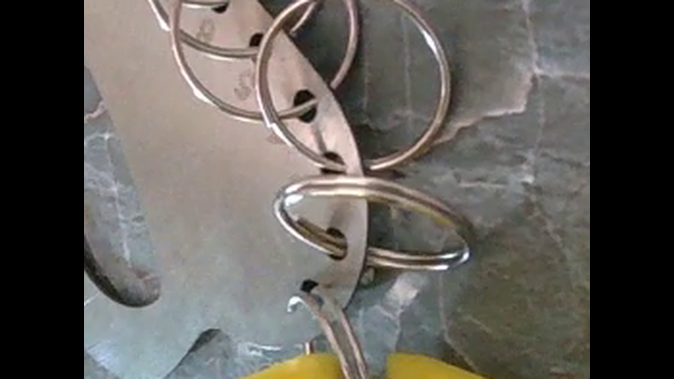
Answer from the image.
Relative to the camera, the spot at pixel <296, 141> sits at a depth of 96mm.
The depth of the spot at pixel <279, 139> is 100mm.
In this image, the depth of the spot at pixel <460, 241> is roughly 89mm.
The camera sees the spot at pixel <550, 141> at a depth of 80mm.
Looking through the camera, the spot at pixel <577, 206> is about 79mm away.
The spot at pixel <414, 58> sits 88mm from the camera.
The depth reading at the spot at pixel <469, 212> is 88mm.
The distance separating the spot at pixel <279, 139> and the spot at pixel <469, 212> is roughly 28mm.
